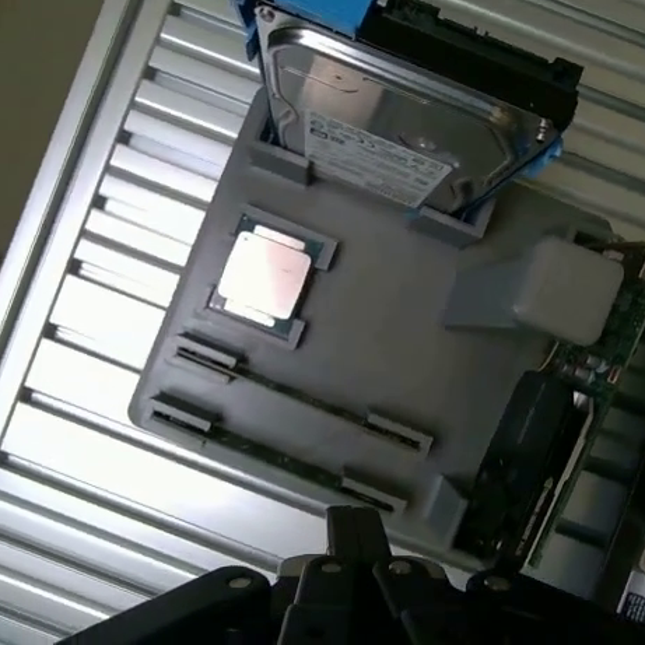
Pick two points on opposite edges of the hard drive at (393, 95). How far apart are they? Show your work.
True span ≈ 10.8 cm
Edges: (249, 31), (546, 163)
Span in the image = √((546 - 249)² + (163 - 31)²) = 325 px
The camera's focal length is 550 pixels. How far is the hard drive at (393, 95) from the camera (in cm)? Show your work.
Depth = focal length · true span / span in the image = 550 · 10.8 / 325 = 18.3 cm
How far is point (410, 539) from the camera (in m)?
0.313
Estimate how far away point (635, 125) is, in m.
0.319
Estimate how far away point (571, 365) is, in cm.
25.4
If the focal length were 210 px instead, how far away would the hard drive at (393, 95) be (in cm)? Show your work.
Depth = focal length · true span / span in the image = 210 · 10.8 / 325 = 7.0 cm
